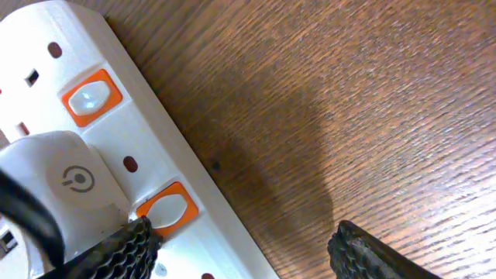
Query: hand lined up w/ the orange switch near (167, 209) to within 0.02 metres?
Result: No
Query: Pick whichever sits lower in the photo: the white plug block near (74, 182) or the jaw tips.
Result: The jaw tips
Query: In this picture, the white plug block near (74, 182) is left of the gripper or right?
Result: Left
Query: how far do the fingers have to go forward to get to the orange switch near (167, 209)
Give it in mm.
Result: 5 millimetres
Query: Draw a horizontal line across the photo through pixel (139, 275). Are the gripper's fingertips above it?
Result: Yes
